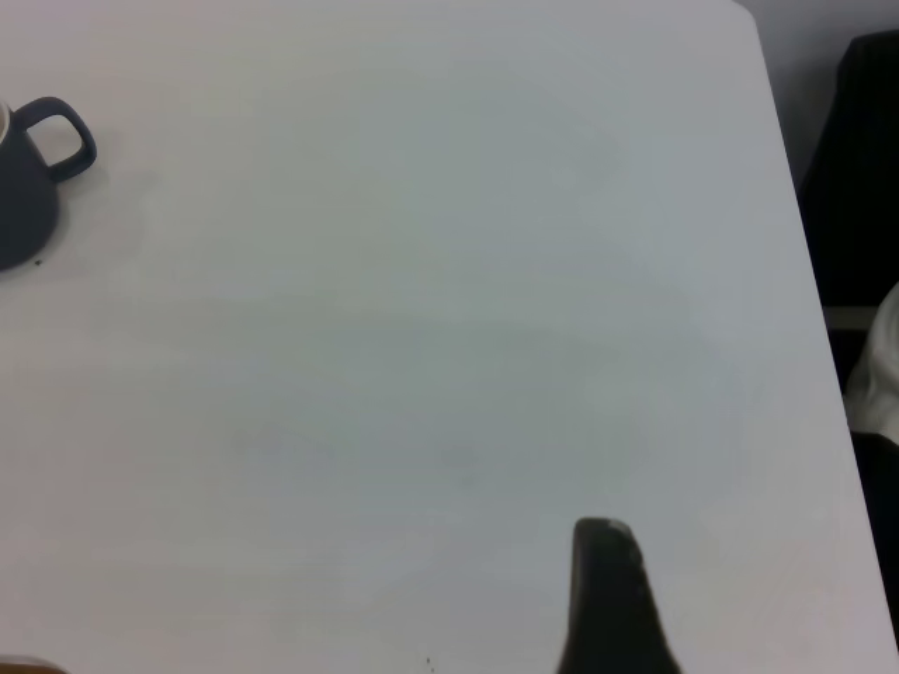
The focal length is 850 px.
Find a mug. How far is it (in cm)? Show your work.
Location: (30, 197)
Endpoints: (48, 97), (48, 239)
Apparent span = 239 - 97 = 142 px
Actual span: about 8.7 cm
Distance = focal length * actual span / apparent span = 850 * 8.7 / 142 = 52.1 cm
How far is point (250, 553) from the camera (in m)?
0.460
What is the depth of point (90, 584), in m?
0.448
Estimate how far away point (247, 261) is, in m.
0.557
